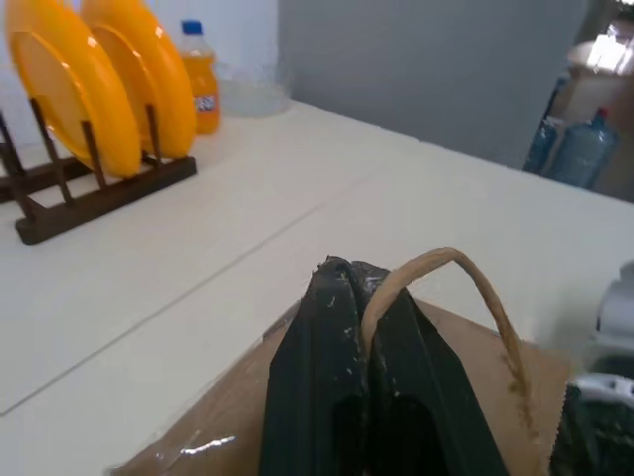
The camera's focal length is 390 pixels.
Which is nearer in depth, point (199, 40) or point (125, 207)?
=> point (125, 207)
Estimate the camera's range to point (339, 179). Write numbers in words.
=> five hundred eighteen millimetres
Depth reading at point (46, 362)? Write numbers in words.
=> two hundred sixty-five millimetres
